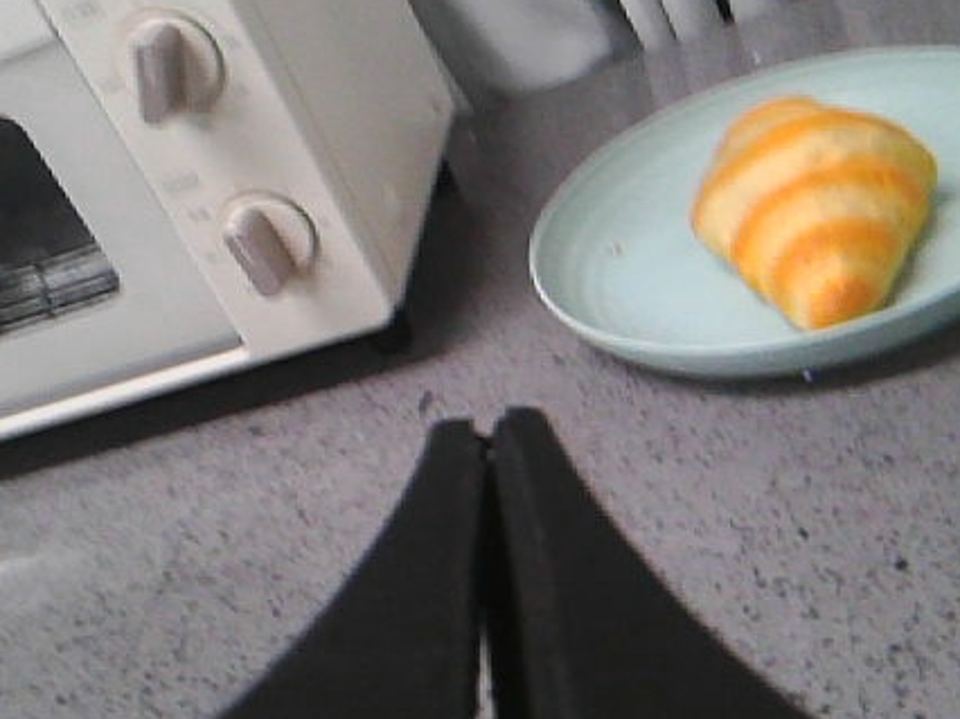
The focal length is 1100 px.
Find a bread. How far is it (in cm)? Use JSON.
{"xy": [814, 199], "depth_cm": 35.9}
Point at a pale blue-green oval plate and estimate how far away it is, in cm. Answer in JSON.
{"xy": [625, 271], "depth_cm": 43.7}
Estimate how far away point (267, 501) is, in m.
0.40
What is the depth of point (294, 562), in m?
0.36
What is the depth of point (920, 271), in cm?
36.3
